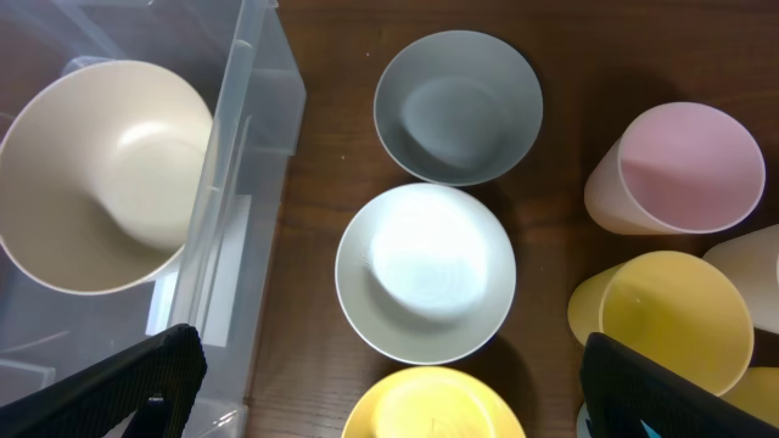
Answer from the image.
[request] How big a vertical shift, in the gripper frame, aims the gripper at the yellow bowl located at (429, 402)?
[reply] 6.7 in down
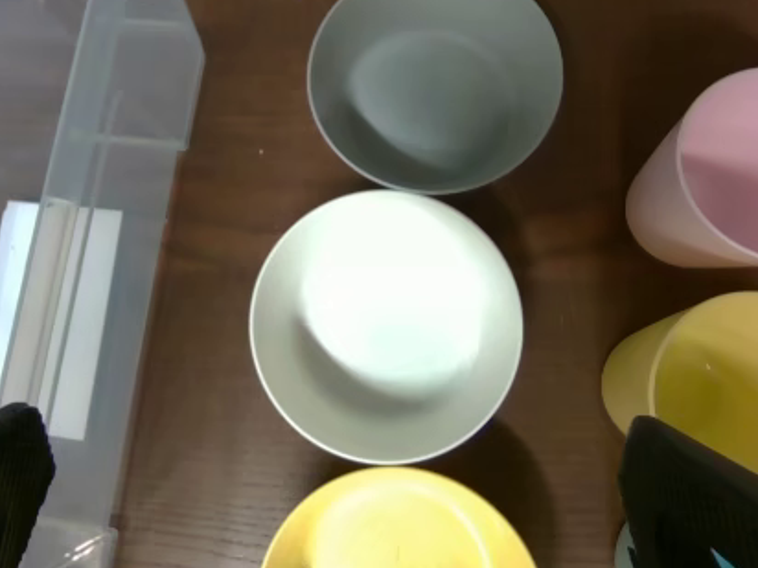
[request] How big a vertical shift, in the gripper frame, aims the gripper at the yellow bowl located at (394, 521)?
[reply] 6.7 in down
